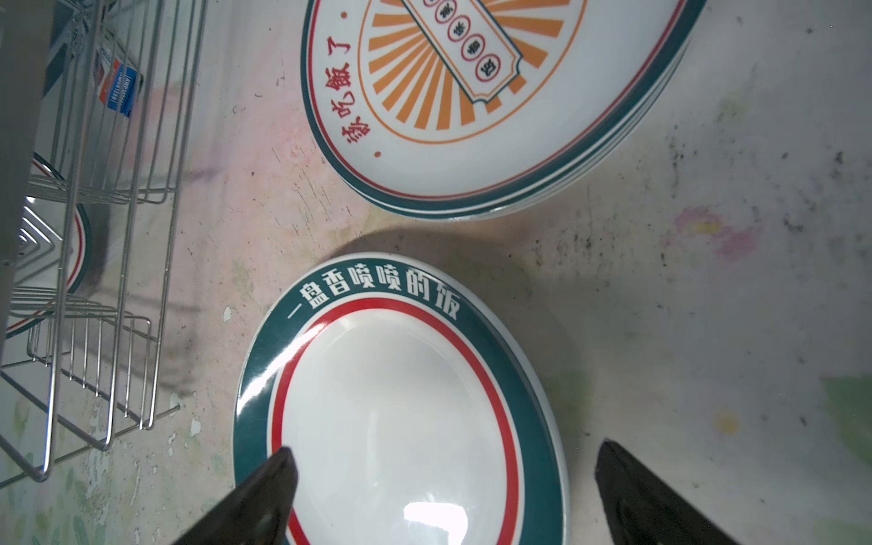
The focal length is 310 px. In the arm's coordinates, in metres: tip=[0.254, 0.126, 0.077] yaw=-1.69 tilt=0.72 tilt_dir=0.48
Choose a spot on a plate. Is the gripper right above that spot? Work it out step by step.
Plate: pixel (388, 379)
Where the gripper would land: (490, 415)
Offset right in the picture: about -0.063 m
Offset up in the picture: about 0.010 m
Picture right, in the arm's axes = (cos(yaw), sin(yaw)) = (cos(-1.69), sin(-1.69)) = (-0.119, -0.993)
Picture up, in the arm's axes = (-sin(yaw), cos(yaw)) = (0.993, -0.119)
Move = offset right * picture right + offset up * picture up = -0.063 * (-0.119, -0.993) + 0.010 * (0.993, -0.119) = (0.017, 0.061) m
Target = tip + move = (0.254, 0.126) + (0.017, 0.061) = (0.271, 0.187) m
Distance to move = sqrt(0.017^2 + 0.061^2) = 0.063 m
Lined up (within 0.02 m)? 0.063 >= 0.02, so no
